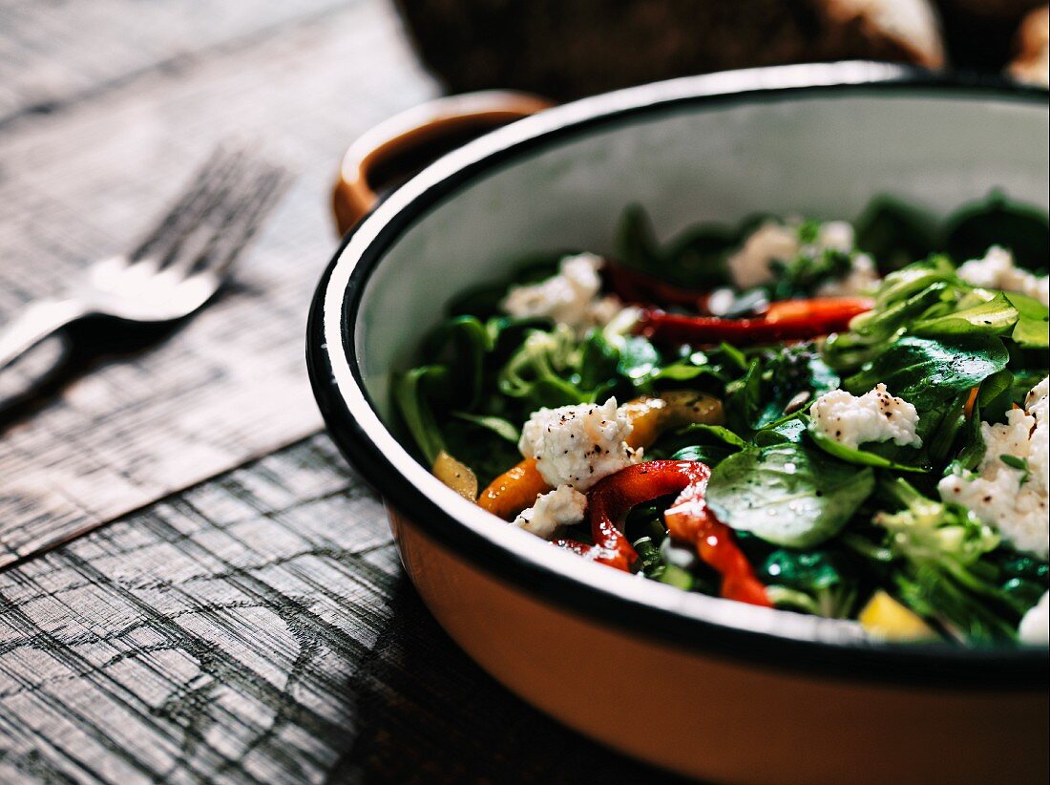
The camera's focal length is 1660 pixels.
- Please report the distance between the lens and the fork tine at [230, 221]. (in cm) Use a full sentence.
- The fork tine at [230, 221] is at a depth of 47.0 centimeters.
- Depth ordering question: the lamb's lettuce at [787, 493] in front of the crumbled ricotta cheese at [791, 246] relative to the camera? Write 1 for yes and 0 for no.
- 1
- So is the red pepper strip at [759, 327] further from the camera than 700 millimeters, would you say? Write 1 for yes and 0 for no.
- 0
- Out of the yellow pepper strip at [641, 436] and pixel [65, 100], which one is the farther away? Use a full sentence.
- Of the yellow pepper strip at [641, 436] and pixel [65, 100], the one farther from the camera is pixel [65, 100].
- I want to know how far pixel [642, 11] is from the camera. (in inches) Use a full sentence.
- In this image, the depth of pixel [642, 11] is roughly 21.0 inches.
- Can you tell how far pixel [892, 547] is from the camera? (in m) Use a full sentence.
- The depth of pixel [892, 547] is 0.315 meters.
